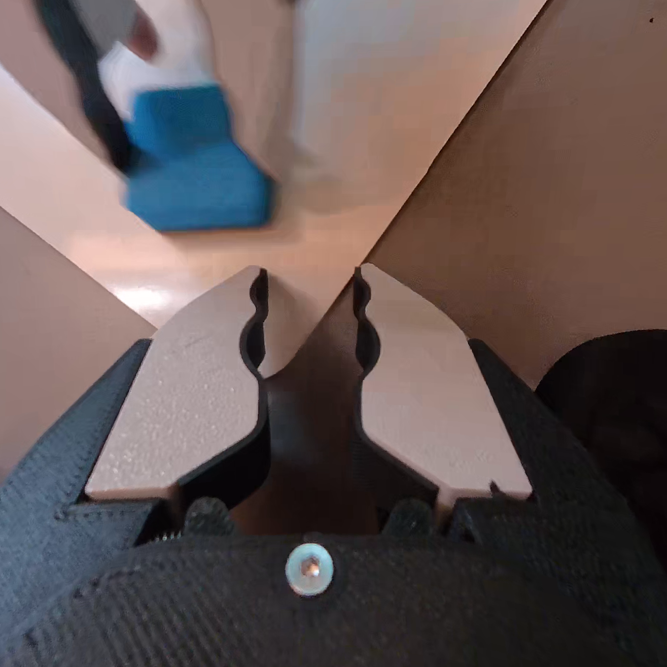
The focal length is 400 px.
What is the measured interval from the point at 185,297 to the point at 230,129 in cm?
6.3

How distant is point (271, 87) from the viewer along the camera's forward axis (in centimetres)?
10.4

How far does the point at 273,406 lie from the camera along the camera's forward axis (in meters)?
0.14

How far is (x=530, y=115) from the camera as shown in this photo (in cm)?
15.3

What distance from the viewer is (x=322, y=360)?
143 mm

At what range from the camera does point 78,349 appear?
0.479ft

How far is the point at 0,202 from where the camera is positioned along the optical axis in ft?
0.51

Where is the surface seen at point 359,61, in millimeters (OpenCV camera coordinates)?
(11, -115, 158)

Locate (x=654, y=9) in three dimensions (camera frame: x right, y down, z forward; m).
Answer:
(0.130, -0.132, 0.157)

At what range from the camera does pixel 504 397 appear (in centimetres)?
8.3

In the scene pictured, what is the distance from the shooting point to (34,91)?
4.23 inches

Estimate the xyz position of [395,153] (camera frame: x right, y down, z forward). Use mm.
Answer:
(24, -71, 152)

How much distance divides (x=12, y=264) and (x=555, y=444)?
0.627ft

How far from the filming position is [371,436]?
0.242 feet

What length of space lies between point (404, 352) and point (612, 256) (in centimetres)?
10.4

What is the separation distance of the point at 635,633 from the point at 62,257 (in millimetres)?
187

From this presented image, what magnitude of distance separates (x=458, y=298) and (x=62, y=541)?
0.420ft
